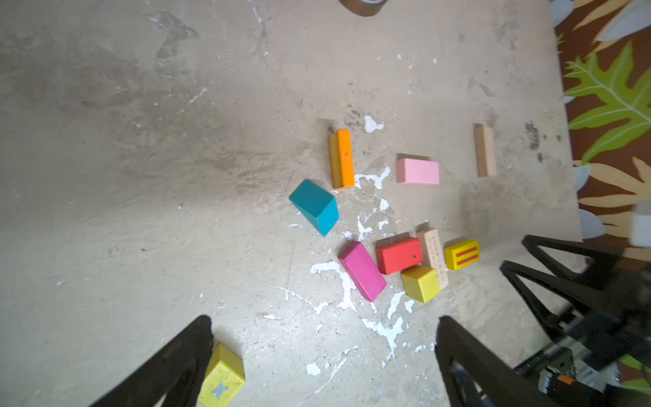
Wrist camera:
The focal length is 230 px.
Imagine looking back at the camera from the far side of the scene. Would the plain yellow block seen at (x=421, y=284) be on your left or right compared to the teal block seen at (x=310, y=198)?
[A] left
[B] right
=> A
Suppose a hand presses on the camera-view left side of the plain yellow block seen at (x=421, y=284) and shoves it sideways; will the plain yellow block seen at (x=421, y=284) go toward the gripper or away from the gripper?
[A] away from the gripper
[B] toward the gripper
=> A
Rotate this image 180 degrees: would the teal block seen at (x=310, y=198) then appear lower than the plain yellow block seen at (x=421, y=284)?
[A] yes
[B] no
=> A
